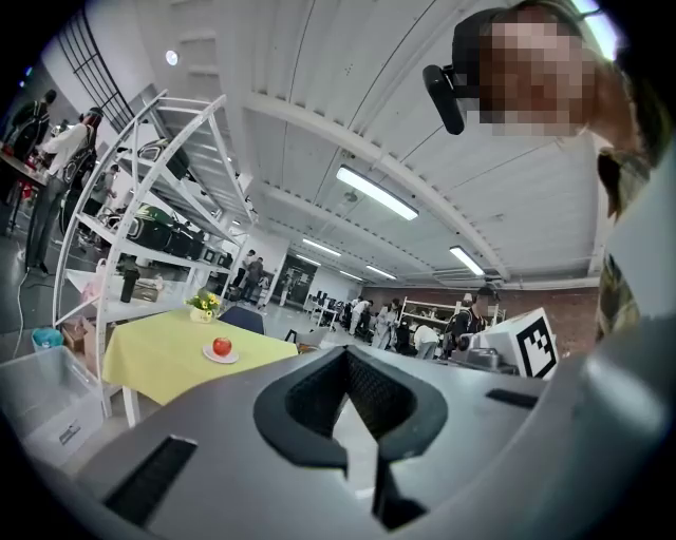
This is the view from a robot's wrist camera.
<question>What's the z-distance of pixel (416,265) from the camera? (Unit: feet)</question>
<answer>13.7</answer>
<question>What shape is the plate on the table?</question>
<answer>Round</answer>
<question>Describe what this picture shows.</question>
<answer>A wide-angle view past a gripper shows a large workshop-like room with white shelving, a table with a yellow cloth holding a red apple on a plate and a pot of flowers, and several people in the background.</answer>
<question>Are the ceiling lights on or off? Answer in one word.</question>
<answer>On</answer>
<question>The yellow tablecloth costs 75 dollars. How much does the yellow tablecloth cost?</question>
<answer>The yellow tablecloth costs 75 dollars.</answer>
